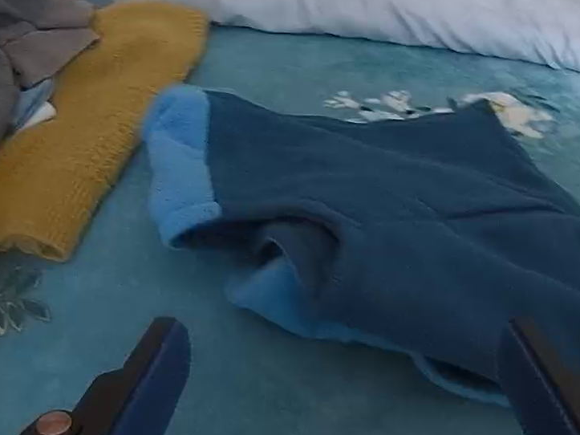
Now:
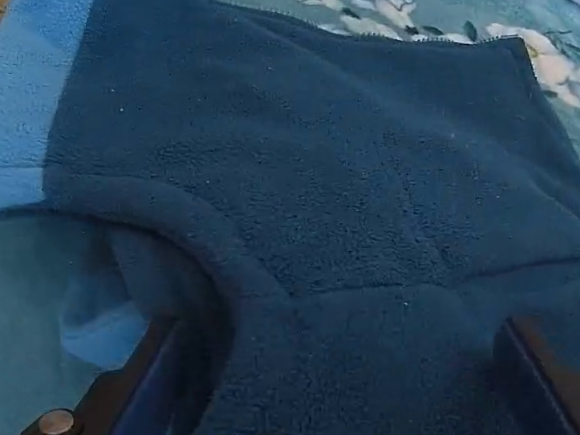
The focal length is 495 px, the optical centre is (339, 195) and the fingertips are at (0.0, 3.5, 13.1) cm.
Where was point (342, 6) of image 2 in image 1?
[359, 104]
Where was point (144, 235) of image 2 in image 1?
[278, 227]
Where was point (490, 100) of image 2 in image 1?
[467, 146]
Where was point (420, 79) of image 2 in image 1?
[420, 140]
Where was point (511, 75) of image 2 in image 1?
[484, 126]
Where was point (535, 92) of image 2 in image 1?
[503, 135]
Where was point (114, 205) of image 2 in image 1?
[261, 214]
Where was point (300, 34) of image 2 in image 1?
[335, 126]
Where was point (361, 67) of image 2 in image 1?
[379, 141]
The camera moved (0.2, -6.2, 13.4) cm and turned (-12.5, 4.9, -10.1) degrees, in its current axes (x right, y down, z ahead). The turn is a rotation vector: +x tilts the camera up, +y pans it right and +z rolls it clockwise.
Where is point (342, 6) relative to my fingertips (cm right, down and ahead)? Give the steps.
Match in image 1: (359, 104)
Lens distortion: too large to triangulate
Depth: about 32.0 cm
Right of the camera: about 0.2 cm
Down from the camera: about -12.9 cm
Offset = (right, down, depth) - fingertips = (0.2, -12.9, 32.0) - (0.0, 3.5, 13.1) = (0.2, -16.4, 18.9) cm
Would the fingertips close on that exact spot? no
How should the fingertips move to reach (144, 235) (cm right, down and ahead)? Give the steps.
Match in image 1: (278, 227)
Lens distortion: small
Corrected for the turn = (278, 227) rotated by (12.5, -4.9, 10.1) degrees = (238, 103)
Shift in y = 103 - 235 = -132 px
Pixels from centre = 103 - 195 = -92 px
Depth = (focal length * move down - pixels from centre * move ahead) / shift = (495 * (-6.2) - (-92) * 13.4) / (-132) = (-3069 - (-1232.8)) / (-132) = -1836.2 / (-132) = 13.9 cm
Right of the camera: about -5.8 cm
Down from the camera: about 1.2 cm
Offset = (right, down, depth) - fingertips = (-5.8, 1.2, 13.9) - (0.0, 3.5, 13.1) = (-5.8, -2.3, 0.8) cm
Would the fingertips close on that exact spot? no
